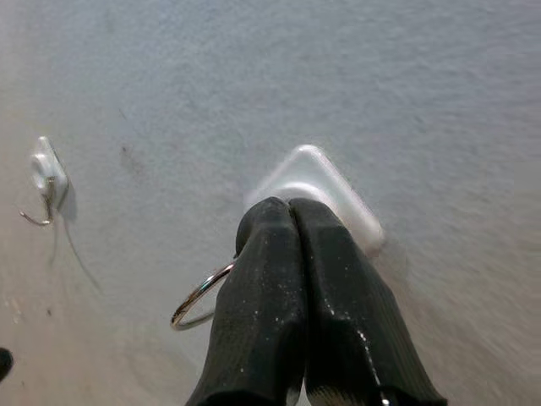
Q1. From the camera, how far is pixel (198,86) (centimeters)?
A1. 14.4 centimeters.

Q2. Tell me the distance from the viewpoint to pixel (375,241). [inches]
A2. 4.3 inches.

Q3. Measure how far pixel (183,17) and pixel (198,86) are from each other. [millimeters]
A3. 28 millimeters.

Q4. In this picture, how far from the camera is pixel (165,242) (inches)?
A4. 7.4 inches.

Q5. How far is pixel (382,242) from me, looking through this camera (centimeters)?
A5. 11.1 centimeters.

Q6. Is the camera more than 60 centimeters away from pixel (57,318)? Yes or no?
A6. No.

